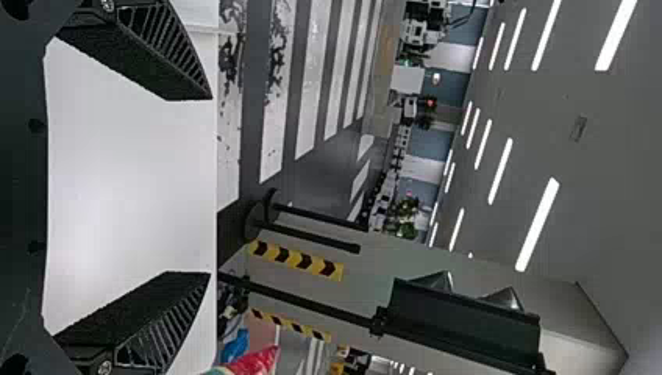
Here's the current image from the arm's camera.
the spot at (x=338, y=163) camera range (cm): 530.6
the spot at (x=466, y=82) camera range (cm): 1323.0
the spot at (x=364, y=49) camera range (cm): 523.3
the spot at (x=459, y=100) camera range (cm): 1348.7
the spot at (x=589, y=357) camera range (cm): 219.8
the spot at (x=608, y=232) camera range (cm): 261.8
